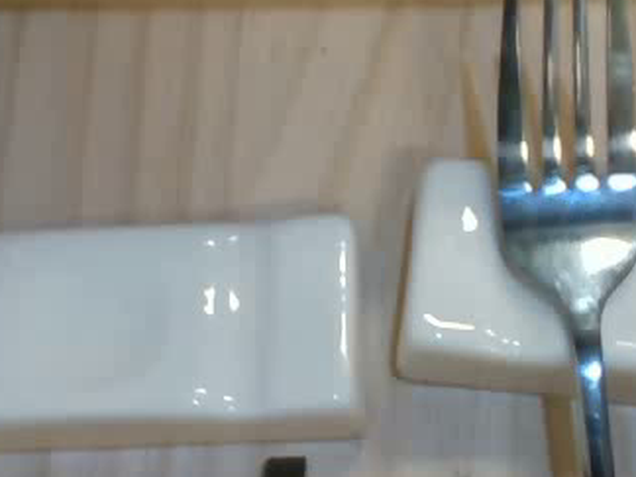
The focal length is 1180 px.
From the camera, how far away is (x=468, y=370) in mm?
231

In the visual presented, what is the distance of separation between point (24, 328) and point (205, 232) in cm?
4.0

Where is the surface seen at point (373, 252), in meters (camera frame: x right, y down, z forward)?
(0.012, 0.003, 0.250)

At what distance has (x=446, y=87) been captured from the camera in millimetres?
260

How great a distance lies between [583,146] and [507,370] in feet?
0.148

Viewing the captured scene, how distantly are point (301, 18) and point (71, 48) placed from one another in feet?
0.173

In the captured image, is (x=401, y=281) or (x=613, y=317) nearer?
(x=613, y=317)

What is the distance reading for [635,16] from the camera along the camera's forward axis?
260 millimetres

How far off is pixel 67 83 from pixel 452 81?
0.087 meters

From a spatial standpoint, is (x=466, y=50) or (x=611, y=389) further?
(x=466, y=50)

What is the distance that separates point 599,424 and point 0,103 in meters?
0.150

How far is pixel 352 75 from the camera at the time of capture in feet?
0.865

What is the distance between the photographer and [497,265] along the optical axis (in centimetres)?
22.7

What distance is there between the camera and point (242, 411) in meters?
0.225

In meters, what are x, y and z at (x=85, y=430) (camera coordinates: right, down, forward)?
(-0.046, 0.038, 0.234)

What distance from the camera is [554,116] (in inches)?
8.75

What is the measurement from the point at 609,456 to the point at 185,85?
0.123 meters

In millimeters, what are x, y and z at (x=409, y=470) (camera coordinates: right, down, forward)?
(18, 46, 236)

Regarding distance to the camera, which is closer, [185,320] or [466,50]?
[185,320]

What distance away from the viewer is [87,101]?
0.270m

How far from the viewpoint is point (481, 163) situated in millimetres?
237
